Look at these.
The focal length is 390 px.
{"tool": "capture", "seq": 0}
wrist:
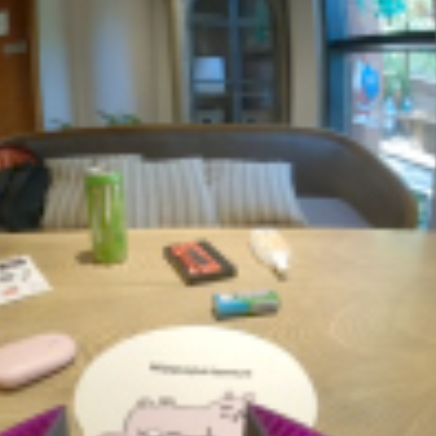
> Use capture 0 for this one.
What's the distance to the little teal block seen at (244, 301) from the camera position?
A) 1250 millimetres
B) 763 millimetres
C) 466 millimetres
C
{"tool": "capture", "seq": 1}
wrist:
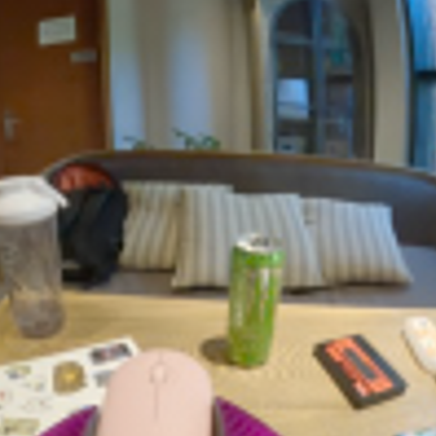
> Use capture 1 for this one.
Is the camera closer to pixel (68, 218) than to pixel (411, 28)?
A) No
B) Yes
B
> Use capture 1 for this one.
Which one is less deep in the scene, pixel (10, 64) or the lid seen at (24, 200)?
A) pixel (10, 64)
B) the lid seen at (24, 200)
B
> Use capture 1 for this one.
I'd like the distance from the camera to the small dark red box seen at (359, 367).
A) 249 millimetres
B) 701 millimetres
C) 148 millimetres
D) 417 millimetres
D
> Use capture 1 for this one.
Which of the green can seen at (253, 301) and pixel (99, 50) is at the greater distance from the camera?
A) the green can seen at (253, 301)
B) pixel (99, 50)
B
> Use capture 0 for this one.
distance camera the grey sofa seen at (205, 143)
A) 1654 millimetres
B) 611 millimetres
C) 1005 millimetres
A
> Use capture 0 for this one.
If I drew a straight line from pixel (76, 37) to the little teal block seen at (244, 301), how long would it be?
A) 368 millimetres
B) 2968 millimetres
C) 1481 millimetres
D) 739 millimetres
B
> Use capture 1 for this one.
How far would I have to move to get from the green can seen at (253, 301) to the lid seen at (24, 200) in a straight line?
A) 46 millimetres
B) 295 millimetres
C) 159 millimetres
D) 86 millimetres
B
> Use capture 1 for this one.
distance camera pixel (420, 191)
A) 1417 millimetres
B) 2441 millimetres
A
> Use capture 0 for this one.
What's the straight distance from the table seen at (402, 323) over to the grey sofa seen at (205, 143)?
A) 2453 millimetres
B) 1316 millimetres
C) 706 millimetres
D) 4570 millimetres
B
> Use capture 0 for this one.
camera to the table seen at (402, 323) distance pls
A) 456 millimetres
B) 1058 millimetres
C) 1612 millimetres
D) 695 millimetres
A
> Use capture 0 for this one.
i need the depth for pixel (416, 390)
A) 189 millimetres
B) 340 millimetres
B
